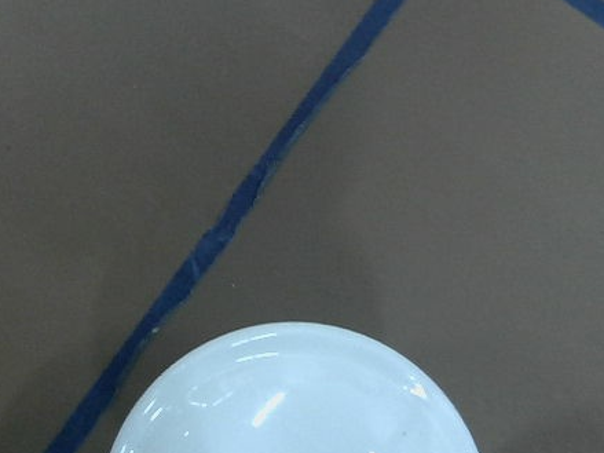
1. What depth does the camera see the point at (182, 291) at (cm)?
About 24 centimeters
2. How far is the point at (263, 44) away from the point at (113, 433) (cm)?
About 16 centimeters
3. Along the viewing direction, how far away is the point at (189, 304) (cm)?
About 24 centimeters
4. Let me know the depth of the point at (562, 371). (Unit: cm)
About 25 centimeters
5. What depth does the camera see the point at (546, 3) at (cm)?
About 26 centimeters
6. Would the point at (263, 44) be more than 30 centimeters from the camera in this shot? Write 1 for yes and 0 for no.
0
